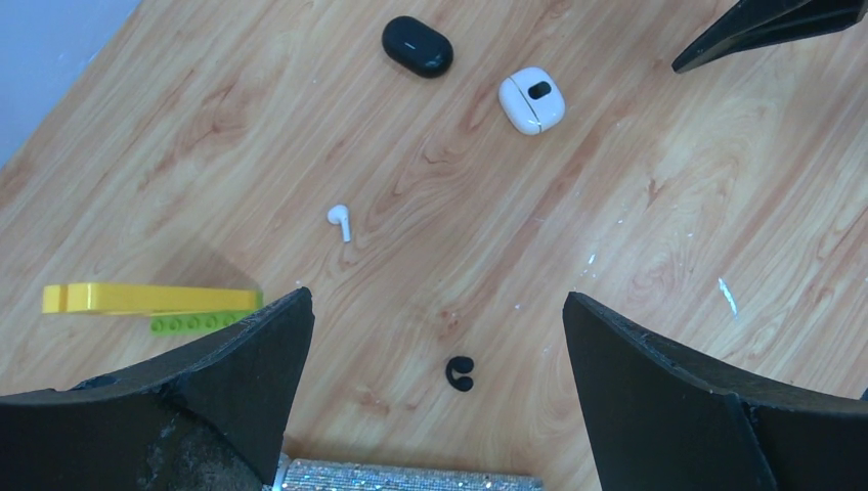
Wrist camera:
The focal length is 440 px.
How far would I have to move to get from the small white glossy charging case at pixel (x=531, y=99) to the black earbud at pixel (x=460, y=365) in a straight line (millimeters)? 217 mm
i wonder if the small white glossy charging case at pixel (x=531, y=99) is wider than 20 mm Yes
